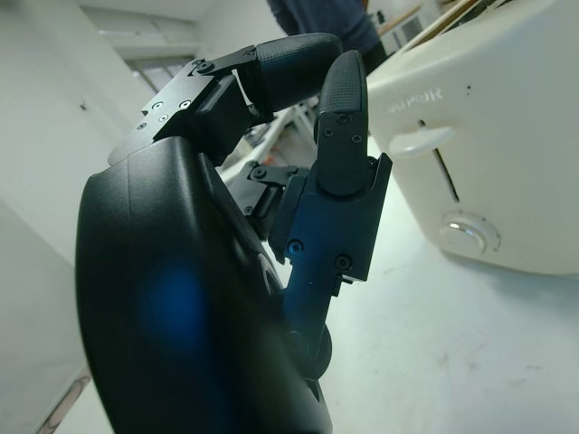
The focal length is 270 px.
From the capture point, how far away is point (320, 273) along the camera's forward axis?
78 mm

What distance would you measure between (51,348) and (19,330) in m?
0.17

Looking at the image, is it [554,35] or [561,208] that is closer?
[554,35]

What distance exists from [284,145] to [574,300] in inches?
105.99

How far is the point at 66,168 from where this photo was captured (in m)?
1.75

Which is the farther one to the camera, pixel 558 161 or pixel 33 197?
pixel 33 197

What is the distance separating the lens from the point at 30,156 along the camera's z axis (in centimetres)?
159.5

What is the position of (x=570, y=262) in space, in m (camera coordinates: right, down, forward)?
(0.181, 0.033, 0.164)

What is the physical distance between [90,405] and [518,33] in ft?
2.08

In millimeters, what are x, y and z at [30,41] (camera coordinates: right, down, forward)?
(-1771, -1186, 1816)

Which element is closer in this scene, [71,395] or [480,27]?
[480,27]

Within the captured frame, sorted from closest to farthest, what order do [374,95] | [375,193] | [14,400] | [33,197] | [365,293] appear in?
[375,193]
[374,95]
[365,293]
[14,400]
[33,197]

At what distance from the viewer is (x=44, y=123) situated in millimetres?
1739

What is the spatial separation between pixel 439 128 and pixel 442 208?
2.72 inches

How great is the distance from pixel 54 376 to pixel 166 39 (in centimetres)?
355.9

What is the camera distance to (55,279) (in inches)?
57.28

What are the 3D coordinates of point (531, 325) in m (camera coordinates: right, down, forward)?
(0.163, 0.075, 0.172)

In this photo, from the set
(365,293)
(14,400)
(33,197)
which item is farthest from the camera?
(33,197)

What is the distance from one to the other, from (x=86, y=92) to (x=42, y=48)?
1.240 feet

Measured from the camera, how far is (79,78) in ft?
6.76

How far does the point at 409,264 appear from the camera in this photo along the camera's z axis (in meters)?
0.27

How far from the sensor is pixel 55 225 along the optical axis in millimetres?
1576

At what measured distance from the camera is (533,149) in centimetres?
13.9
